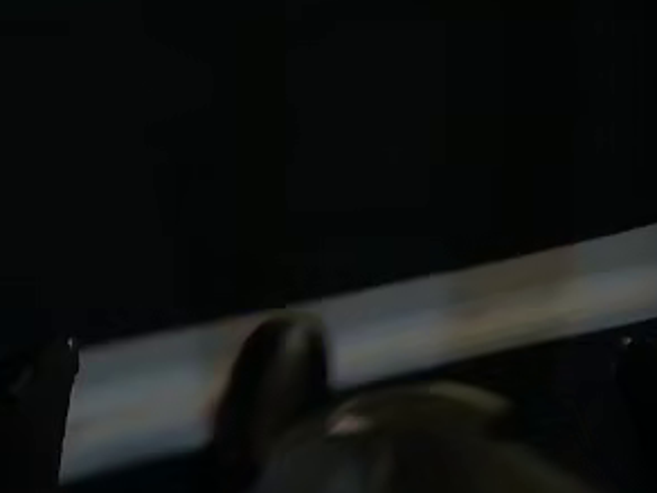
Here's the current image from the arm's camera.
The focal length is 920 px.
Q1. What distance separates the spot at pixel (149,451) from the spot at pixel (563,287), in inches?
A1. 14.0 in.

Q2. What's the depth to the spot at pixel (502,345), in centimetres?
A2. 73.3 cm.

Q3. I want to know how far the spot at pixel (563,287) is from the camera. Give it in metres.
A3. 0.760 m.

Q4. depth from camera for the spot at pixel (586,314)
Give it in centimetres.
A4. 76.3 cm.

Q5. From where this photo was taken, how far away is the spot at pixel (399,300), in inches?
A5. 28.3 in.

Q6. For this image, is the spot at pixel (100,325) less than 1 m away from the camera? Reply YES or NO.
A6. YES.

